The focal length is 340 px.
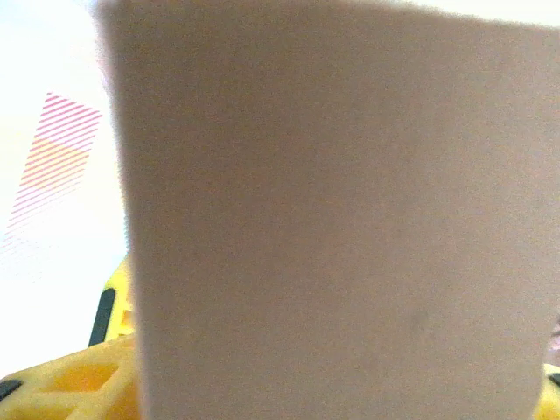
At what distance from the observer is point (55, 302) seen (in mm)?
639

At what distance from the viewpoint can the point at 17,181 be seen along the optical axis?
577mm

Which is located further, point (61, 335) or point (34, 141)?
point (61, 335)

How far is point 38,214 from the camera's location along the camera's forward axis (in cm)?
60.0

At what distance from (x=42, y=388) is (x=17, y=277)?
689 millimetres

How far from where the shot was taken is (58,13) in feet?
0.433

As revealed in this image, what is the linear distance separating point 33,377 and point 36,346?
73.5cm

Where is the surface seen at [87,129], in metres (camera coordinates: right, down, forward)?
(-0.337, -0.147, 0.609)

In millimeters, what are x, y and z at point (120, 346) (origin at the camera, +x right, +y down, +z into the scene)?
(-35, 30, 77)

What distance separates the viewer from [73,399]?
59 millimetres

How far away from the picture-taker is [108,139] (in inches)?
24.70

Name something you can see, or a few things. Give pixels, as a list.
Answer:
- box panel (332, 219)

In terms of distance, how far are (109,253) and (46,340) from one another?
0.198m

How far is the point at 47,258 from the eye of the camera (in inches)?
24.37

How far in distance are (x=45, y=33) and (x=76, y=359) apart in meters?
0.170

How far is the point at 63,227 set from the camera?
2.038 feet

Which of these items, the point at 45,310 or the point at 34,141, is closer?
the point at 34,141
